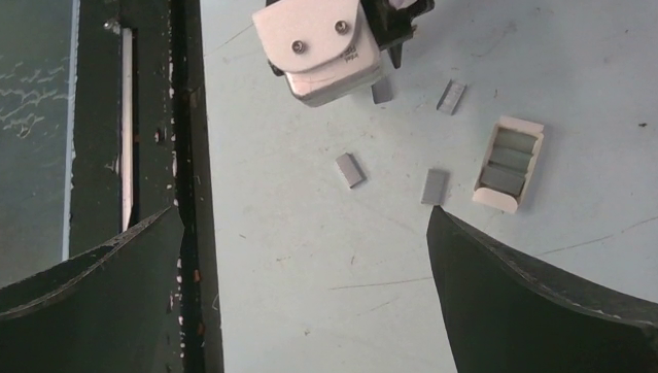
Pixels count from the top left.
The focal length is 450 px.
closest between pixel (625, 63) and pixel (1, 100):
pixel (625, 63)
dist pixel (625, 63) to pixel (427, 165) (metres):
0.15
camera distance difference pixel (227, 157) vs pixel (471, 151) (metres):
0.06
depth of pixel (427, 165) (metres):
0.34
